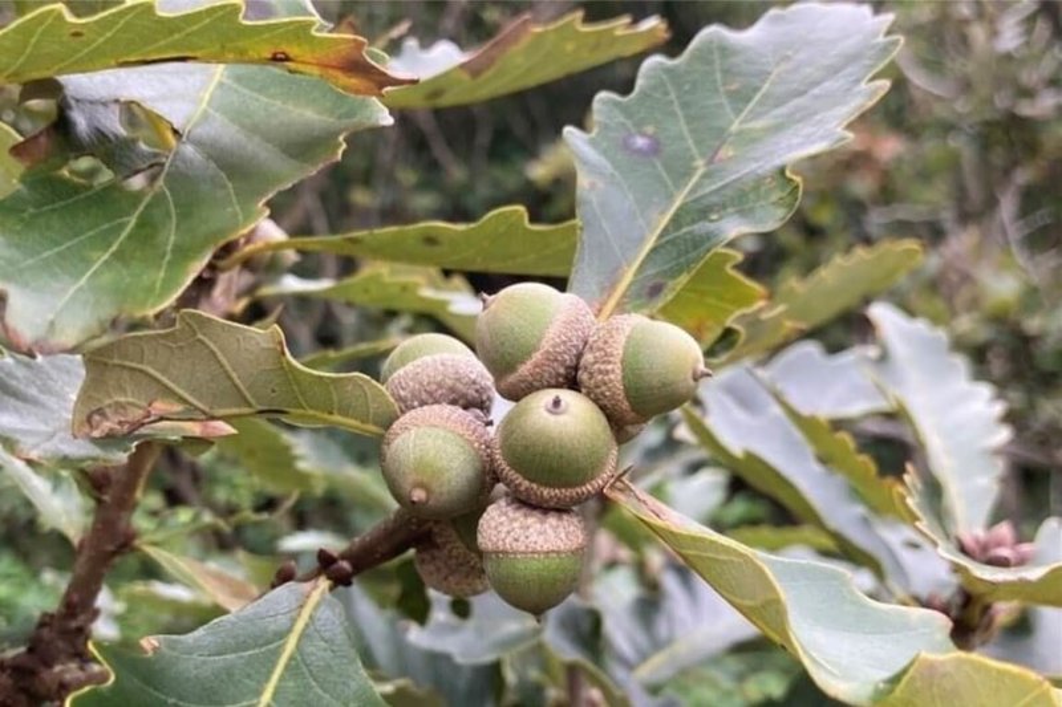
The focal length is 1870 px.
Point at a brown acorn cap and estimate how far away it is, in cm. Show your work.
Position in the image: (532, 337)
Edges: (490, 372), (580, 299)
Size in the image = sqrt((580 - 490)**2 + (372 - 299)**2) = 116 px
Physical size ~ 1.7 cm
Distance = focal length * physical size / size in the image = 1870 * 1.7 / 116 = 27.4 cm
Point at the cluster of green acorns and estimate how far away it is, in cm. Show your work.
Position in the image: (531, 442)
Edges: (422, 577), (621, 315)
Size in the image = sqrt((621 - 422)**2 + (577 - 315)**2) = 329 px
Physical size ~ 4.8 cm
Distance = focal length * physical size / size in the image = 1870 * 4.8 / 329 = 27.3 cm
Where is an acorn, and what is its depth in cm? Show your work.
Position in the image: (640, 369)
Edges: (579, 374), (704, 362)
Size in the image = sqrt((704 - 579)**2 + (374 - 362)**2) = 126 px
Physical size ~ 1.8 cm
Distance = focal length * physical size / size in the image = 1870 * 1.8 / 126 = 26.7 cm
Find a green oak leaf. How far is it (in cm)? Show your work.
Position in the image: (452, 246)
Edges: (226, 261), (574, 243)
Size in the image = sqrt((574 - 226)**2 + (261 - 243)**2) = 348 px
Physical size ~ 6.1 cm
Distance = focal length * physical size / size in the image = 1870 * 6.1 / 348 = 32.8 cm
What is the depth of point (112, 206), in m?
0.28
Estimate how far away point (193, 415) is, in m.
0.28
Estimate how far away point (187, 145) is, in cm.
29.3
